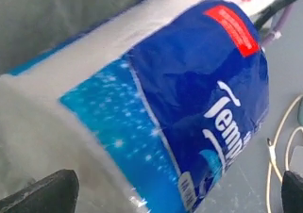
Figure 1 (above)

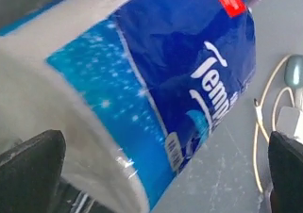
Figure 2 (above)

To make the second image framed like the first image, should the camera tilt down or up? up
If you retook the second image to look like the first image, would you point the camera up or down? up
